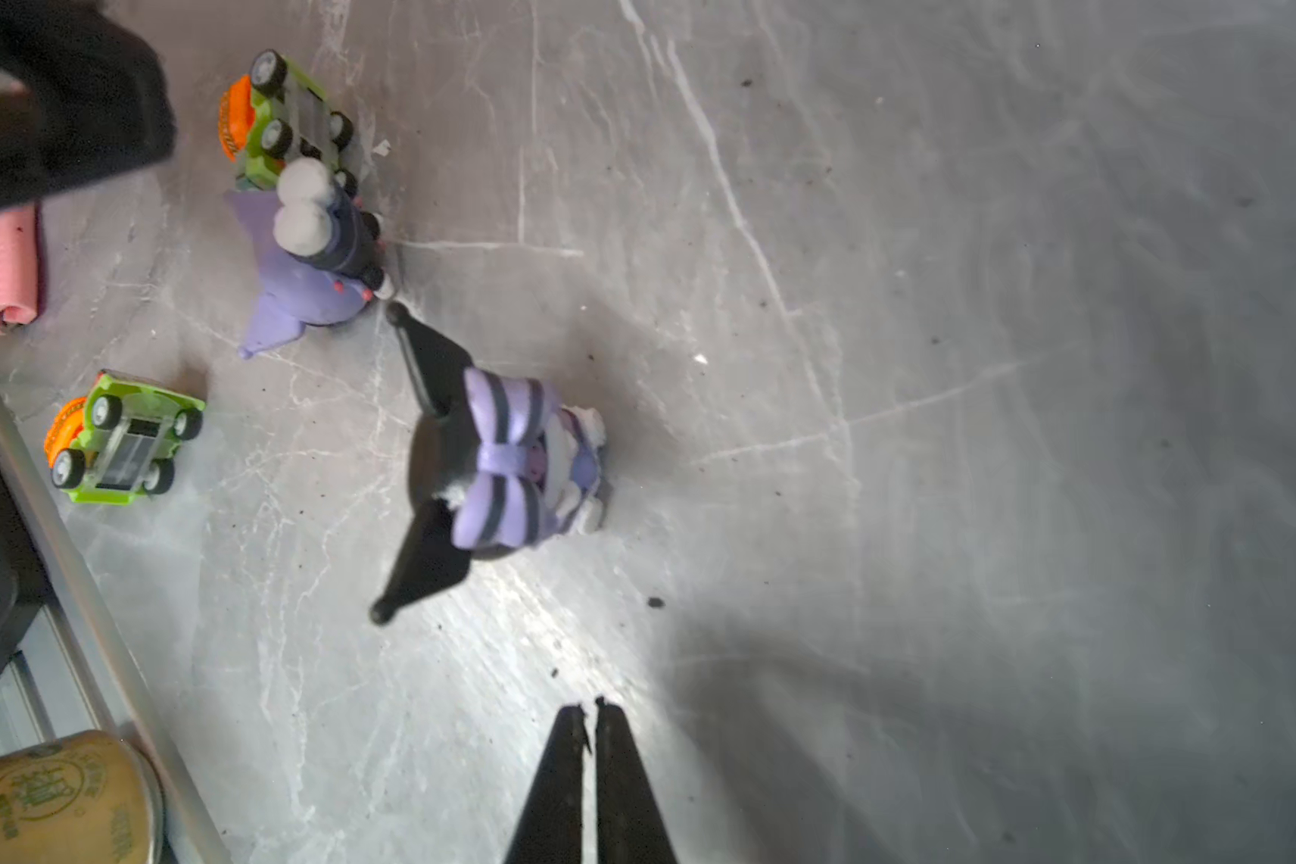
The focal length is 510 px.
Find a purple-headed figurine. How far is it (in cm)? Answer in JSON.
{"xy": [506, 475], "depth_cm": 9.0}
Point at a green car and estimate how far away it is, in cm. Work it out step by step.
Pixel: (122, 430)
Endpoints: (99, 503), (142, 379)
Apparent span = sqrt((142 - 99)^2 + (503 - 379)^2) = 131 px
Actual span: about 4.6 cm
Depth = focal length * actual span / apparent span = 510 * 4.6 / 131 = 17.9 cm
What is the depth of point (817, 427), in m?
0.117
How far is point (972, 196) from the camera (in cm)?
11.2
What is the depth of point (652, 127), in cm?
14.2
